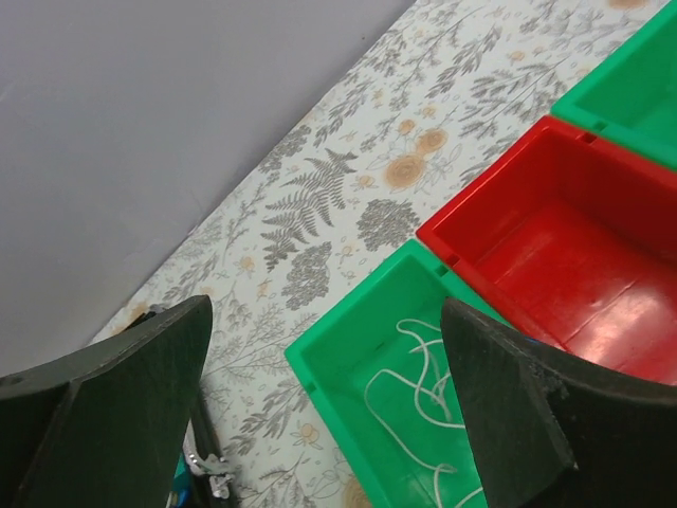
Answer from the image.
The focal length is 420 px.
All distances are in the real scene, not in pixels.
est. distance the point at (x=563, y=110) to the point at (x=374, y=460): 9.8 inches
the point at (x=590, y=134) depth (from camera): 10.0 inches
depth to the point at (x=164, y=248): 20.3 inches
depth offset the point at (x=490, y=254) relative to the point at (x=374, y=460): 3.3 inches
the point at (x=260, y=125) distance to camera: 19.8 inches
lens-to-point at (x=171, y=75) distance: 16.2 inches
the point at (x=563, y=110) distance to camera: 10.5 inches
line length the point at (x=490, y=254) to the point at (x=260, y=125): 12.5 inches
